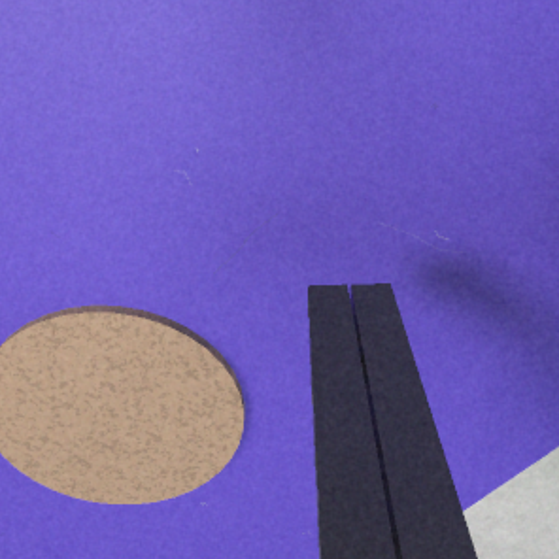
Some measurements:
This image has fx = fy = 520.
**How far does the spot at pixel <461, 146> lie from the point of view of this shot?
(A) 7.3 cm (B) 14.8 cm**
(B) 14.8 cm

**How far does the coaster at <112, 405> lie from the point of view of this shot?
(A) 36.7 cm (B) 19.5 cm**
(B) 19.5 cm

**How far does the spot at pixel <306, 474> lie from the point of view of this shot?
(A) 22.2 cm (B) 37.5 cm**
(A) 22.2 cm

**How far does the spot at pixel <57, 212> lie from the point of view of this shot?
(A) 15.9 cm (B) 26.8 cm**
(A) 15.9 cm

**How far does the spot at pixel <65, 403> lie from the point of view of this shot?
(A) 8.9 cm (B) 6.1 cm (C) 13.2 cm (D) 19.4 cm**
(D) 19.4 cm

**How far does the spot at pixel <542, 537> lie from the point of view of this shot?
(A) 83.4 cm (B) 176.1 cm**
(B) 176.1 cm

